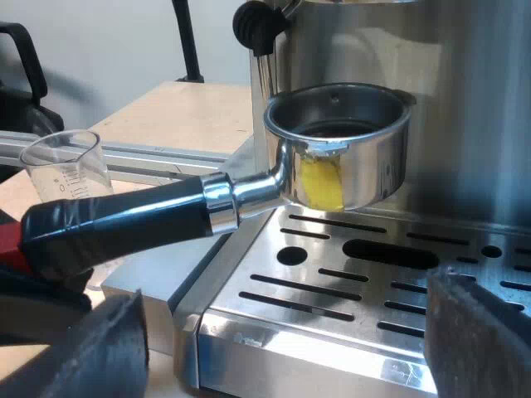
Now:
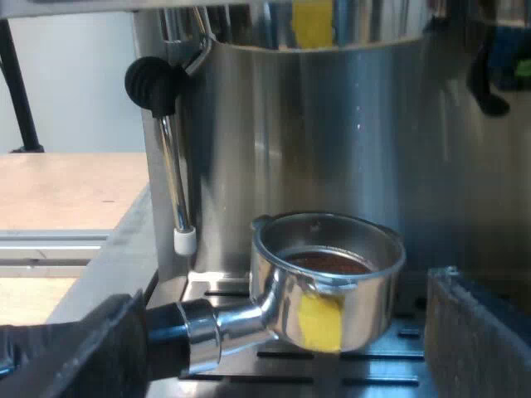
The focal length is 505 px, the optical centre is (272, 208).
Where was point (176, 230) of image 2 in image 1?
hidden
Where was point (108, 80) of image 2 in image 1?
hidden
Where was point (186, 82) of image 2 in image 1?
[284, 25]
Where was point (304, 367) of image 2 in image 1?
[353, 288]
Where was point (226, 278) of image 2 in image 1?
hidden
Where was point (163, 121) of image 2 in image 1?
[261, 60]
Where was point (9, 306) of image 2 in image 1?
hidden
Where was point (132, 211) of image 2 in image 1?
[251, 140]
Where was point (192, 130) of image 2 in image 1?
[288, 69]
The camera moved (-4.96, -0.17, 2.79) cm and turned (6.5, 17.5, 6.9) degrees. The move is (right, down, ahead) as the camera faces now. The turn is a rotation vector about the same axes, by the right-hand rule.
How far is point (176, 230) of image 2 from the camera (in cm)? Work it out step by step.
Match in image 1: hidden, so can't triangulate
Depth ≈ 30.2 cm
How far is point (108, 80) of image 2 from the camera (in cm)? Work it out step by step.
Match in image 1: hidden, so can't triangulate
Depth ≈ 110.0 cm
